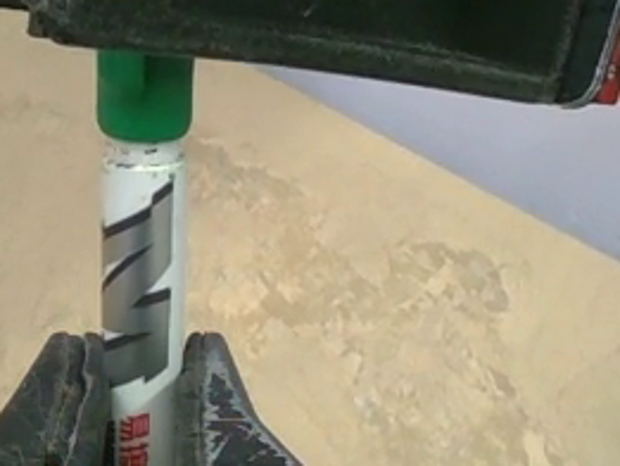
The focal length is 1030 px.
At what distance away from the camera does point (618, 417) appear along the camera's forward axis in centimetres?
64.8

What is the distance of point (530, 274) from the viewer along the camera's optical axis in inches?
28.50

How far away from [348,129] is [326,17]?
670 mm

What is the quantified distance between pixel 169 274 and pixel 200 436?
0.025m

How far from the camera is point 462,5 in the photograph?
0.447 feet

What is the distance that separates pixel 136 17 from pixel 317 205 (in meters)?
0.613

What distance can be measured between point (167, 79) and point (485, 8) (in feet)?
0.160

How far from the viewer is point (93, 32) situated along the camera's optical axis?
9.2cm

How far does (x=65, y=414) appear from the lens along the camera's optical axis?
106 mm

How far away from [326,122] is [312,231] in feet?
0.422

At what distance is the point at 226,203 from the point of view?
2.239 feet

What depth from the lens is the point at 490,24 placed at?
0.140m

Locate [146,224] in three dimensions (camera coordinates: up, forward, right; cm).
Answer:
(0.1, 11.8, -1.9)

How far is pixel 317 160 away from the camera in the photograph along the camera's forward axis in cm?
74.7

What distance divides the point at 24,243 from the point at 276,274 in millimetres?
158

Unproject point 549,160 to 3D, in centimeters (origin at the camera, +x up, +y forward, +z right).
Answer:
(5.5, 79.0, 17.7)

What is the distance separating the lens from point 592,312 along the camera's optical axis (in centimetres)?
71.2

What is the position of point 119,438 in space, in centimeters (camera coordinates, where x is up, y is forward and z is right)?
(-2.3, 11.6, -2.2)
